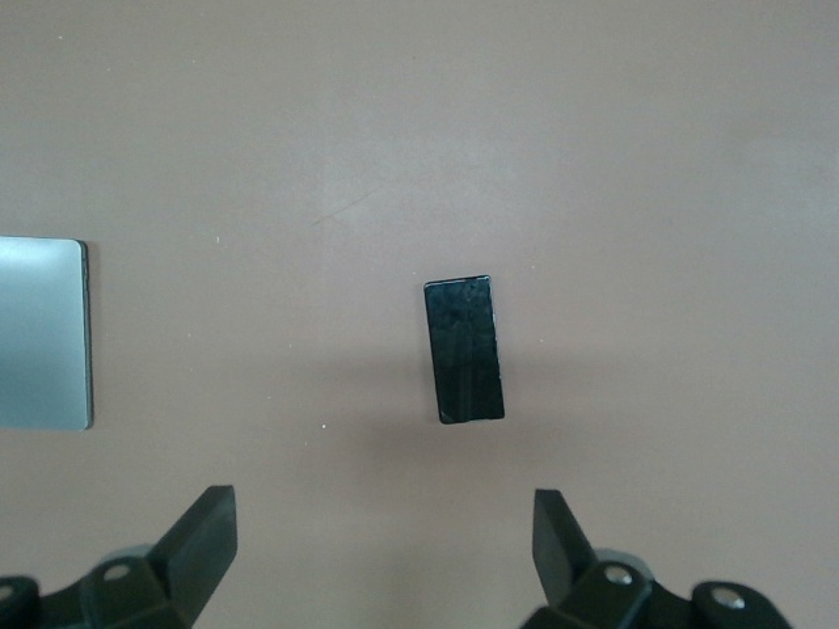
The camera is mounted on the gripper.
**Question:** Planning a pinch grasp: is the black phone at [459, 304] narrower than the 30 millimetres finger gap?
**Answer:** No.

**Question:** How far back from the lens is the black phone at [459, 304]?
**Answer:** Its depth is about 0.541 metres.

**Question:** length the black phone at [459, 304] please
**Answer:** Approximately 0.152 metres.

